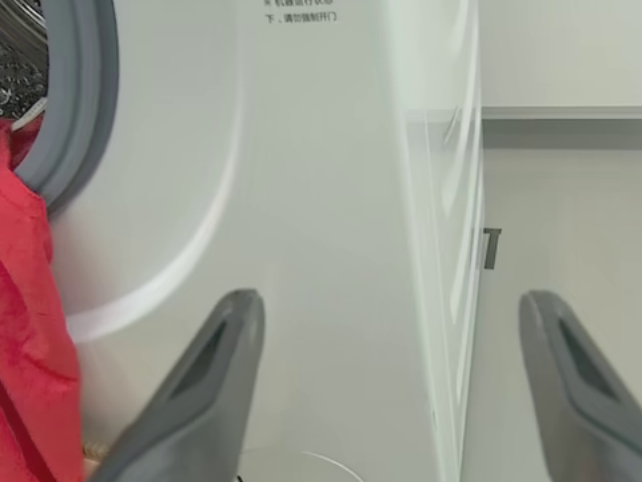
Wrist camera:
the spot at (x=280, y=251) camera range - 29.1 cm.
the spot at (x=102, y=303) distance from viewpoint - 36.1 cm.
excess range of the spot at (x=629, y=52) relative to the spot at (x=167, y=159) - 44.3 cm.
